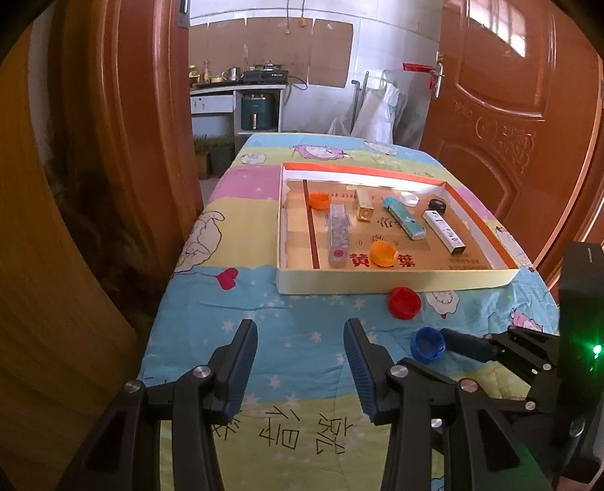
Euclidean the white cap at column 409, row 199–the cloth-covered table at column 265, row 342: 11.6 in
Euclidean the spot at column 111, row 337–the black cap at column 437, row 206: 17.2 in
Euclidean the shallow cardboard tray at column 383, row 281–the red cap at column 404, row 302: 1.1 in
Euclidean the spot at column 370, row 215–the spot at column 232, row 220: 6.7 in
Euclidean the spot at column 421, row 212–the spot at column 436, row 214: 1.1 in
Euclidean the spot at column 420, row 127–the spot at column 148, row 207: 67.9 in
